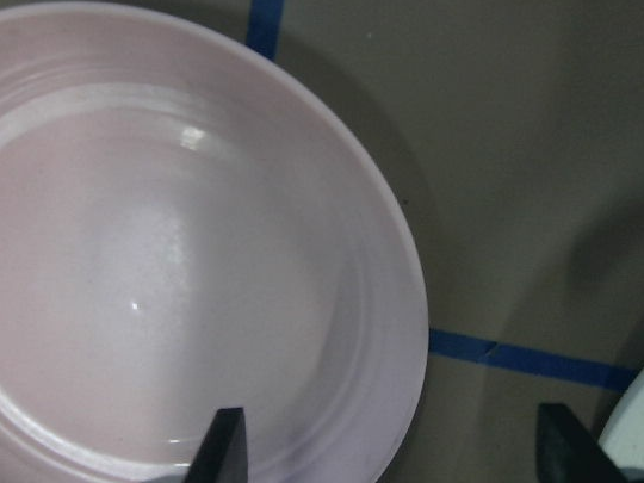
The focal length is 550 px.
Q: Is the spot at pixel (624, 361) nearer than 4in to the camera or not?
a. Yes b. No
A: b
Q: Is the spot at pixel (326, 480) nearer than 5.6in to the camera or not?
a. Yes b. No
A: b
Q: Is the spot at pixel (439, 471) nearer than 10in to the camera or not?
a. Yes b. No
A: a
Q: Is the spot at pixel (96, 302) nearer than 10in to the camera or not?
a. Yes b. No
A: a
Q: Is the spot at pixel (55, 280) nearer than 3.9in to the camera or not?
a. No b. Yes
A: a
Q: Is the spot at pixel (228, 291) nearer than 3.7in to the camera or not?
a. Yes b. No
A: b
